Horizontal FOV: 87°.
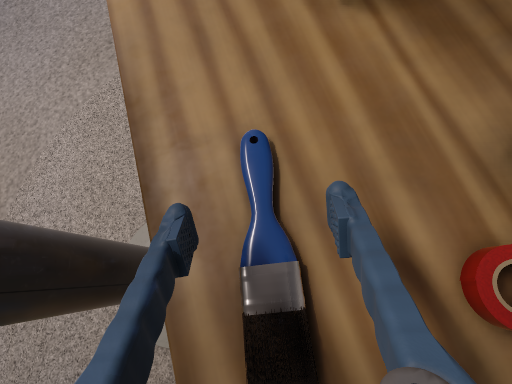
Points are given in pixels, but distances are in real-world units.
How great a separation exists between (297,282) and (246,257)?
0.05 m

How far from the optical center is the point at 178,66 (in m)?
0.31

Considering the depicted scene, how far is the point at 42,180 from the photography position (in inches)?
52.38

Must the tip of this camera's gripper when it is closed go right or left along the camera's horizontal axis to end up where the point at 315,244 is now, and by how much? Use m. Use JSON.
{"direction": "right", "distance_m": 0.050}

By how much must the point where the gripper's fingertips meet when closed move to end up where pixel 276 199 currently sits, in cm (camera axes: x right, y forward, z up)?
(1.7, 7.8, 0.8)

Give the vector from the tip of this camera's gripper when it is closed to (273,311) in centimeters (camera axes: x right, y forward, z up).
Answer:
(1.1, 3.5, -7.8)

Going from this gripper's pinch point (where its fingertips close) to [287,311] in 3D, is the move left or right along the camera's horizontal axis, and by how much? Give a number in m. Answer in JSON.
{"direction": "right", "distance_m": 0.022}

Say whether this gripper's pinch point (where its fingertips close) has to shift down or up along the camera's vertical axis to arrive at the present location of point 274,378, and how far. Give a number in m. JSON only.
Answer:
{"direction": "down", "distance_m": 0.123}

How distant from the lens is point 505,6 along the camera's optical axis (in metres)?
0.28

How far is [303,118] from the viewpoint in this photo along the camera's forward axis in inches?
10.83

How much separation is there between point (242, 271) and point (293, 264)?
42 millimetres

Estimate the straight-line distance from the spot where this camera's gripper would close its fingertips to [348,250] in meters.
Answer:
0.06

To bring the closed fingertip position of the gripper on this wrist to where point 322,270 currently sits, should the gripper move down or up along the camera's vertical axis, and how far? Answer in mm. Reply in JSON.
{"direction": "down", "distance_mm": 52}

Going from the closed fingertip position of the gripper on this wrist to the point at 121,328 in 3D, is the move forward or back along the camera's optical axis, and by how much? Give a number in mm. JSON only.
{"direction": "back", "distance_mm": 84}

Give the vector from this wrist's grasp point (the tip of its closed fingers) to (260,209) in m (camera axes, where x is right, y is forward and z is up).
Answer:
(0.002, 0.063, 0.000)

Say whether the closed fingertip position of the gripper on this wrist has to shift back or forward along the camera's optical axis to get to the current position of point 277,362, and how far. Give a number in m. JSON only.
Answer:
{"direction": "forward", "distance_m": 0.026}

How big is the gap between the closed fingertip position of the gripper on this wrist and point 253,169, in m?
0.08

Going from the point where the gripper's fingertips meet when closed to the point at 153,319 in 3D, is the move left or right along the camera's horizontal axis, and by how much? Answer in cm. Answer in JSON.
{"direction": "left", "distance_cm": 4.3}

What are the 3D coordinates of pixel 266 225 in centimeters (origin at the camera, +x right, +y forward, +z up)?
(0.9, 23.4, -2.9)

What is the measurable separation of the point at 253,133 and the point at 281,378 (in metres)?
0.20
